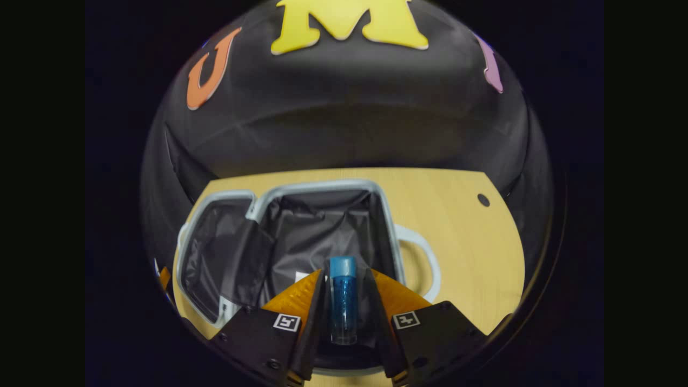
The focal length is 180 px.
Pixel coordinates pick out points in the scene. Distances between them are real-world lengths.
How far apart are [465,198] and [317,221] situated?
0.371m

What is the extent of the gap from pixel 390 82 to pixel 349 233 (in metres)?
0.385

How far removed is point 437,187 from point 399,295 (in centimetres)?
37.9

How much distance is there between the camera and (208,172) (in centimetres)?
53.1

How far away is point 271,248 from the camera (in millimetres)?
269

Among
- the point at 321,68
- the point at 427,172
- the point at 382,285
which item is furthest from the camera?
the point at 427,172

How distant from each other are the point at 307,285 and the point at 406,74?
0.461 metres

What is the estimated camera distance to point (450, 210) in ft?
1.101

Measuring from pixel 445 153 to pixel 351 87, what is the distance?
0.354 m

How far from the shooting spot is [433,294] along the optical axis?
165mm

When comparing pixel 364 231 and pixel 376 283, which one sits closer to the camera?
pixel 376 283

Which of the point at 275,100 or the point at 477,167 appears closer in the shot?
the point at 275,100

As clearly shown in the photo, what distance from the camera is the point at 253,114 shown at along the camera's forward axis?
0.362 m

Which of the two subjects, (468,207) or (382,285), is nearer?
(382,285)

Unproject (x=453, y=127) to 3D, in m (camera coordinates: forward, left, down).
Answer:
(0.374, -0.306, -0.214)

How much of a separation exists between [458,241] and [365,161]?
35.9 centimetres

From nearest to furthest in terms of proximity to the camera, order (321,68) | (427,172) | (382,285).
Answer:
(382,285) < (321,68) < (427,172)

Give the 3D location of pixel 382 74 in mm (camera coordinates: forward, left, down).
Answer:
(293, -87, -311)

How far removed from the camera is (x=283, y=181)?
17.70 inches

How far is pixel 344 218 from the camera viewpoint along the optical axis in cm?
32.0

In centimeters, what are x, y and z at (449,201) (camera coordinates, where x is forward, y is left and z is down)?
(35.5, -25.5, 2.2)

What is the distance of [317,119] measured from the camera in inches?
15.68

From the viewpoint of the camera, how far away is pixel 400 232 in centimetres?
26.2
